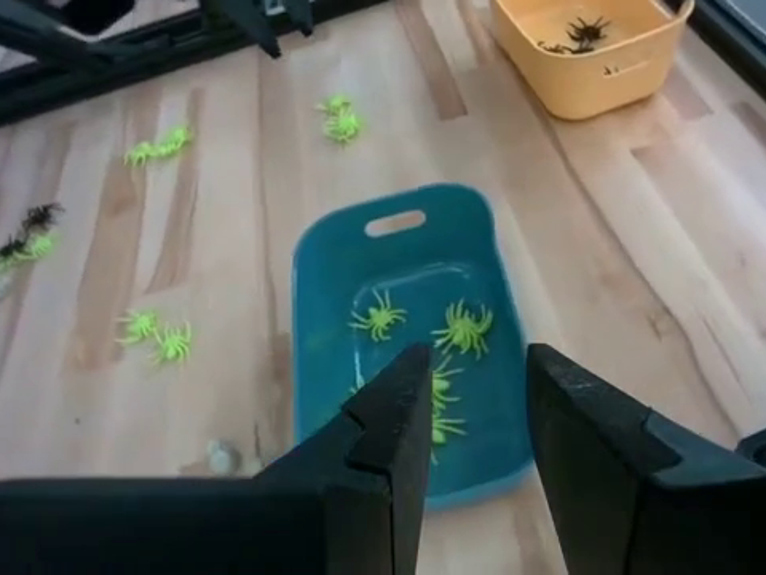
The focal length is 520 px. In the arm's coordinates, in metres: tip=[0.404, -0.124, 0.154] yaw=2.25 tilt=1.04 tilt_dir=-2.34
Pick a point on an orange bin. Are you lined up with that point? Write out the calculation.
Orange bin: pixel (586, 80)
Where the gripper would land if lowered straight down: (535, 537)
Error right in the picture ≈ 0.061 m
Error up in the picture ≈ 0.253 m
Picture right, in the arm's axes = (cos(yaw), sin(yaw)) = (cos(2.25), sin(2.25)) = (-0.628, 0.778)
Picture up, in the arm's axes = (-sin(yaw), cos(yaw)) = (-0.778, -0.628)
Move = error right · picture right + error up · picture up = 0.061 · (-0.628, 0.778) + 0.253 · (-0.778, -0.628) = (-0.235, -0.111) m
Goal = tip + move = (0.404, -0.124) + (-0.235, -0.111) = (0.169, -0.235) m
Distance to move = √((-0.235)² + (-0.111)²) = 0.260 m
Lined up (within 0.02 m)? 0.260 ≥ 0.02, so no
